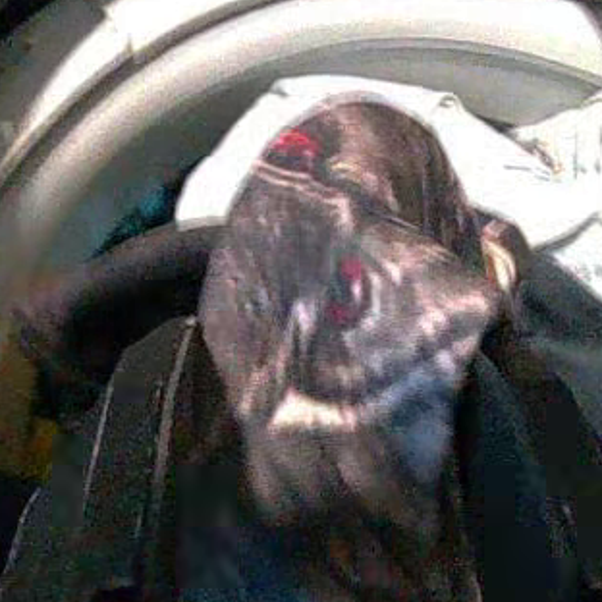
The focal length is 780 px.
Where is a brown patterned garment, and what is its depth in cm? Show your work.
Pixel: (350, 301)
Endpoints: (216, 363), (459, 385)
Size in pixels = √((459 - 216)² + (385 - 363)²) = 244 px
Physical size ≈ 3.0 cm
Distance from the camera = focal length × physical size / size in pixels = 780 × 3.0 / 244 = 9.6 cm
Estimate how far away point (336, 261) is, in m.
0.096
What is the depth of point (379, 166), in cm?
10.7
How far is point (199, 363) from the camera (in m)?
0.101
